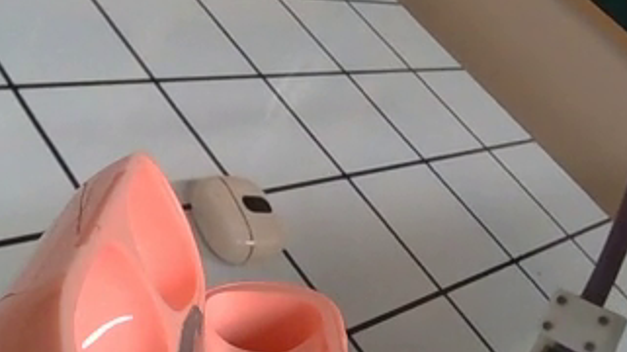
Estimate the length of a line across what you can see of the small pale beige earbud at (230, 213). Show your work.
True size ≈ 5.1 cm
Opposite edges: (212, 176), (254, 260)
Size in the image = √((254 - 212)² + (260 - 176)²) = 94 px
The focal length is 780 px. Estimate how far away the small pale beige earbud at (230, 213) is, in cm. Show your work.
Depth = focal length · true size / size in the image = 780 · 5.1 / 94 = 42.3 cm
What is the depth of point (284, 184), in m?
0.478
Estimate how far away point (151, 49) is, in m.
0.510
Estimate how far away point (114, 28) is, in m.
0.505
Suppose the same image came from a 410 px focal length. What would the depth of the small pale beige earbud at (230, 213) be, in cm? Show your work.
Depth = focal length · true size / size in the image = 410 · 5.1 / 94 = 22.2 cm
